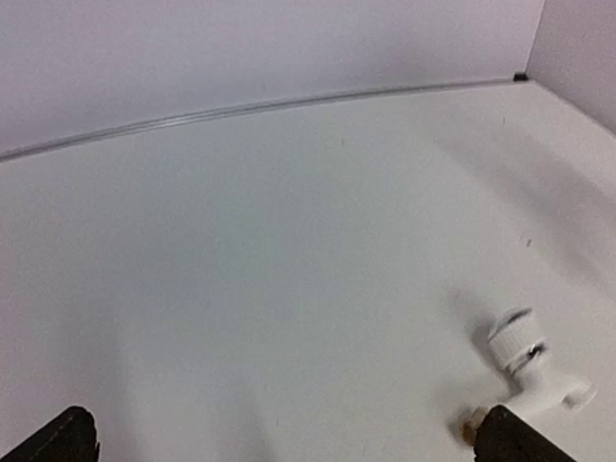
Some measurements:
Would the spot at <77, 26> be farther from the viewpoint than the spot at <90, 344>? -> yes
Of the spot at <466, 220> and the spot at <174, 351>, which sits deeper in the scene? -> The spot at <466, 220>, I'd say.
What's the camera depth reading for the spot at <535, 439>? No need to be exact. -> Its depth is about 8 centimeters.
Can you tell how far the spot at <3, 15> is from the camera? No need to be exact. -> Estimated at 36 centimeters.
